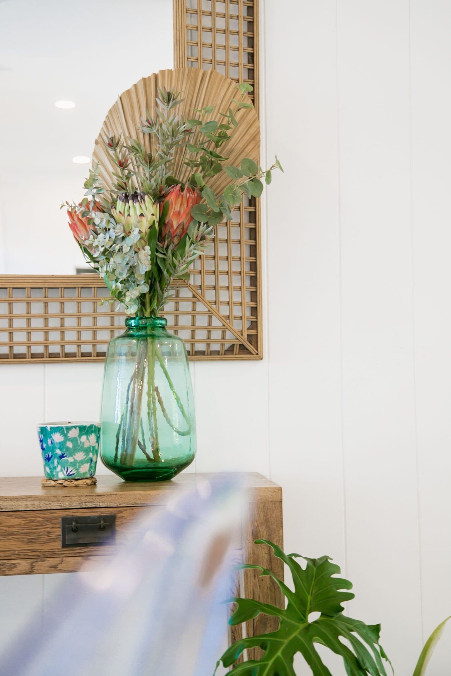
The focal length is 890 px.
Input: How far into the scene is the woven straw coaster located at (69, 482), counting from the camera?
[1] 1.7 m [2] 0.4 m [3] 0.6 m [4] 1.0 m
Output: 1
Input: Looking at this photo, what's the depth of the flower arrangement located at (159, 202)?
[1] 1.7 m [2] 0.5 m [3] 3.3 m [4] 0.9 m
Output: 1
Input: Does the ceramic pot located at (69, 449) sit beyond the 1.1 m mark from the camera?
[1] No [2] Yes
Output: 2
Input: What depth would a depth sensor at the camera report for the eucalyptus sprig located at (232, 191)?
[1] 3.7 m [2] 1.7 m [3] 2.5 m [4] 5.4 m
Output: 2
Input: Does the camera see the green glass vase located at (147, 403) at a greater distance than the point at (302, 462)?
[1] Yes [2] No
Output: 2
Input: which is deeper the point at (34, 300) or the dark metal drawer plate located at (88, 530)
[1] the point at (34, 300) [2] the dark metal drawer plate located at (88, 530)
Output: 1
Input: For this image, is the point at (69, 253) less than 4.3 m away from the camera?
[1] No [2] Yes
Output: 2
